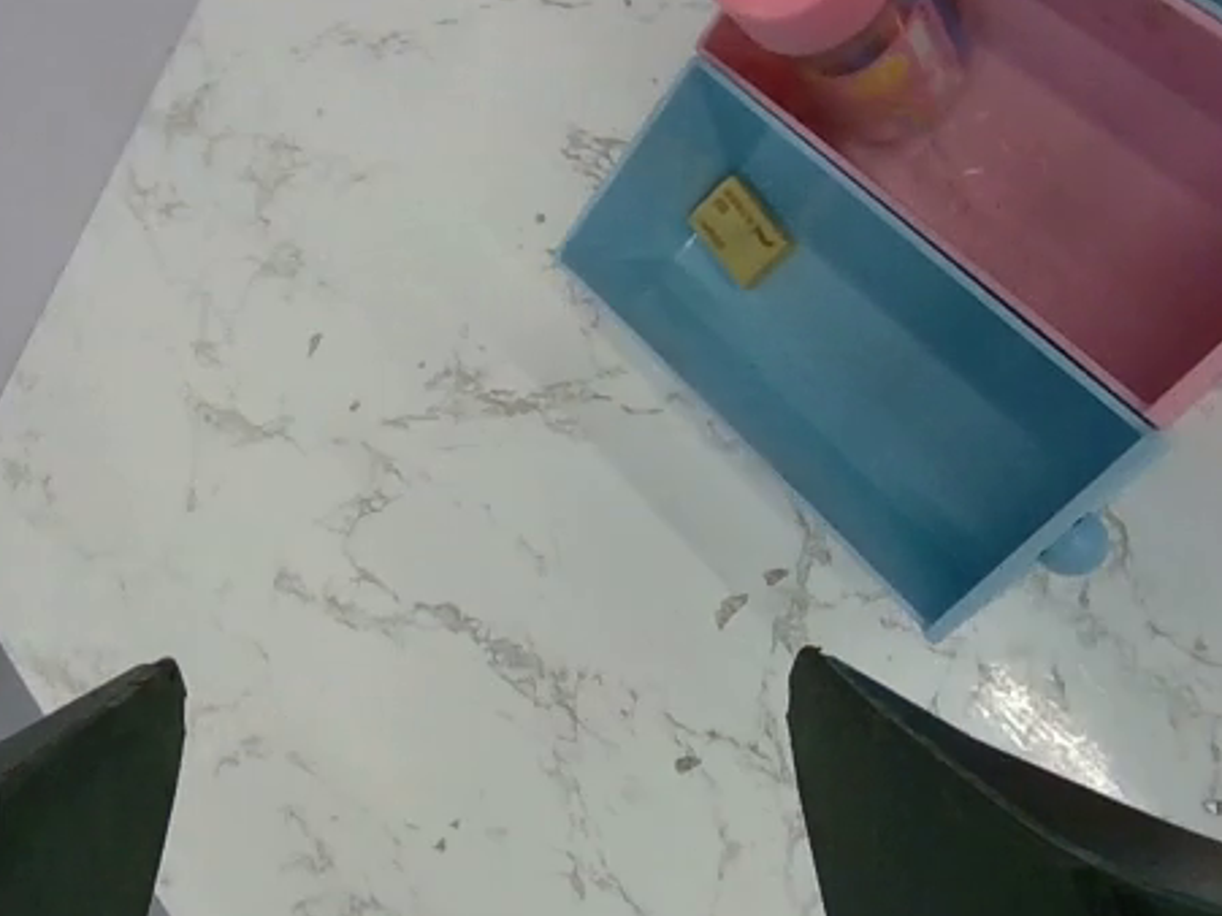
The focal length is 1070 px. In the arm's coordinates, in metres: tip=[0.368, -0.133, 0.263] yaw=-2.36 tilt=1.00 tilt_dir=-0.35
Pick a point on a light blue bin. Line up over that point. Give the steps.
Light blue bin: pixel (952, 448)
Where the gripper would land: (902, 594)
Offset right in the image ≈ 0.017 m
Offset up in the image ≈ 0.048 m
Image right, in the arm's axes = (cos(yaw), sin(yaw)) = (cos(-2.36), sin(-2.36)) = (-0.710, -0.704)
Image up, in the arm's axes = (-sin(yaw), cos(yaw)) = (0.704, -0.710)
Move = offset right × image right + offset up × image up = 0.017 × (-0.710, -0.704) + 0.048 × (0.704, -0.710) = (0.022, -0.046) m
Target = tip + move = (0.368, -0.133) + (0.022, -0.046) = (0.390, -0.179) m
Distance to move = √(0.022² + (-0.046)²) = 0.051 m
Already lined up (within 0.02 m)? 0.051 ≥ 0.02, so no
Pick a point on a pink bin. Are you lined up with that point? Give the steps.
Pink bin: pixel (1133, 172)
Where the gripper would land: (902, 594)
Offset right in the image ≈ 0.069 m
Offset up in the image ≈ 0.128 m
Image right, in the arm's axes = (cos(yaw), sin(yaw)) = (cos(-2.36), sin(-2.36)) = (-0.710, -0.704)
Image up, in the arm's axes = (-sin(yaw), cos(yaw)) = (0.704, -0.710)
Move = offset right × image right + offset up × image up = 0.069 × (-0.710, -0.704) + 0.128 × (0.704, -0.710) = (0.041, -0.139) m
Target = tip + move = (0.368, -0.133) + (0.041, -0.139) = (0.409, -0.272) m
Distance to move = √(0.041² + (-0.139)²) = 0.145 m
Lined up (within 0.02 m)? 0.145 ≥ 0.02, so no
